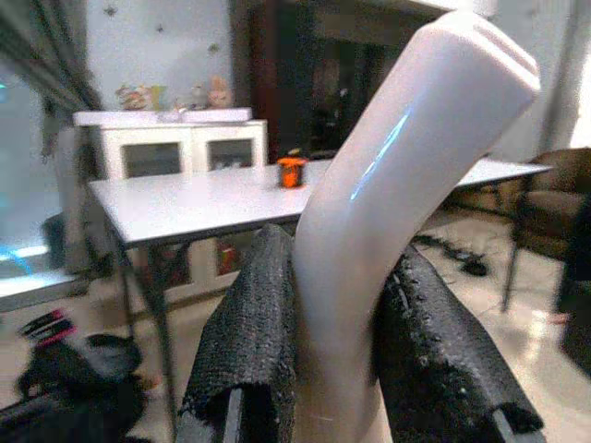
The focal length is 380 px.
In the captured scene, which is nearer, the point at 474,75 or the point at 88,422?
the point at 474,75

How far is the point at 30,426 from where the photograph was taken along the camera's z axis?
836 mm

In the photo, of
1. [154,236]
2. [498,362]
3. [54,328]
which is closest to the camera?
[498,362]

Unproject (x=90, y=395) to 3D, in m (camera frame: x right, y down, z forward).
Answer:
(-0.502, 0.433, 0.914)

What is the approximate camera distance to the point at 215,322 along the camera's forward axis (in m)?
0.065

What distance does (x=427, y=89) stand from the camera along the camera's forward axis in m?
0.064

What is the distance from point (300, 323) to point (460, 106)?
0.051 m

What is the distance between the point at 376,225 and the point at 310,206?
0.015 m

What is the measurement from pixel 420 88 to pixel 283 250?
0.140ft

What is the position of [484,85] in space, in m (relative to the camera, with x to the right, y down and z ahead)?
(0.032, -0.022, 0.063)

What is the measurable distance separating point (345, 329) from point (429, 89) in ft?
0.155

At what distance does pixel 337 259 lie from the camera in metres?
0.071

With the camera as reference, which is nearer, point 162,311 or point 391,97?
point 391,97

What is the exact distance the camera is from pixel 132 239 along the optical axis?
67.5cm

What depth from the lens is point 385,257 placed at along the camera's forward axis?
2.76 inches

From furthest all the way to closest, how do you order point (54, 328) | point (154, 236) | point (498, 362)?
point (54, 328) → point (154, 236) → point (498, 362)

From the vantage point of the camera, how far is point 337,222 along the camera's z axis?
2.76 inches

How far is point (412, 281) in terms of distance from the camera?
0.228 ft

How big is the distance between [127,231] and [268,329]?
0.729 metres

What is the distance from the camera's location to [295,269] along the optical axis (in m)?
0.077

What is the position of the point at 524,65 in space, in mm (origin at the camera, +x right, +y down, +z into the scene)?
(42, -28, 67)

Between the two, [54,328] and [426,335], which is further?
[54,328]
